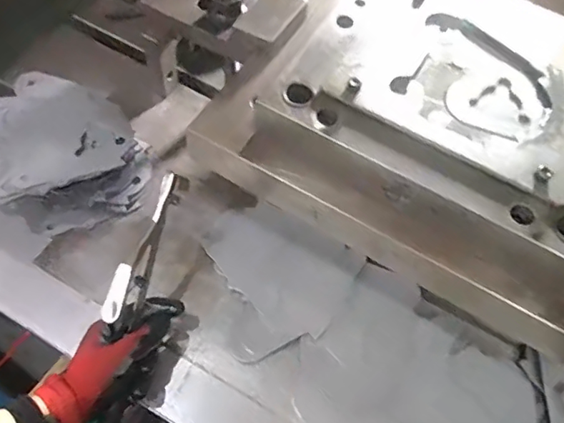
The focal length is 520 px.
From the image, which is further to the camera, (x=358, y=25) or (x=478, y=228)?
(x=358, y=25)

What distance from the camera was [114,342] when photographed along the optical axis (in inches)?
19.13

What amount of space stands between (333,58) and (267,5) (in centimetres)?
13.3

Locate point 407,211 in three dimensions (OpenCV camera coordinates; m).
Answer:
(0.113, 0.000, 0.480)

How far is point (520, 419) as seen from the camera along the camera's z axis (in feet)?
1.741

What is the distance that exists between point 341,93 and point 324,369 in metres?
0.285

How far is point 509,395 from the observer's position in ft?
1.784

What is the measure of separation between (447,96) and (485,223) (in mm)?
133

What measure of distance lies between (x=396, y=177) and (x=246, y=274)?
21.5 cm

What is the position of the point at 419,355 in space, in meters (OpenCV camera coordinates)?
(0.148, 0.156, 0.562)

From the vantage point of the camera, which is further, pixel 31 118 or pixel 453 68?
pixel 31 118

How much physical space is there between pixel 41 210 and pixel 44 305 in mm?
113

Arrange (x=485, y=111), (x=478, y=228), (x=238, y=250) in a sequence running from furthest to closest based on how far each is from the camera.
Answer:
(x=238, y=250)
(x=485, y=111)
(x=478, y=228)

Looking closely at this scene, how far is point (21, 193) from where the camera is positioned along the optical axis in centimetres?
57.1

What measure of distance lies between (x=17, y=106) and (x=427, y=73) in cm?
46.7

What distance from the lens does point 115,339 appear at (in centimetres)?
49.1

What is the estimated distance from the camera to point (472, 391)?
21.42 inches

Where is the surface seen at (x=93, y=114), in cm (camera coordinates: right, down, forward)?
(-21.9, -11.2, 60.5)

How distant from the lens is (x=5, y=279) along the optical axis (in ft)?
2.014

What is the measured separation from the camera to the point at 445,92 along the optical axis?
0.510 m

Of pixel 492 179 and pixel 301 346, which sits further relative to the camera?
pixel 301 346

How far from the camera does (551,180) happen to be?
1.496 feet

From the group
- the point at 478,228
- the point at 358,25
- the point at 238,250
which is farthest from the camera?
the point at 238,250
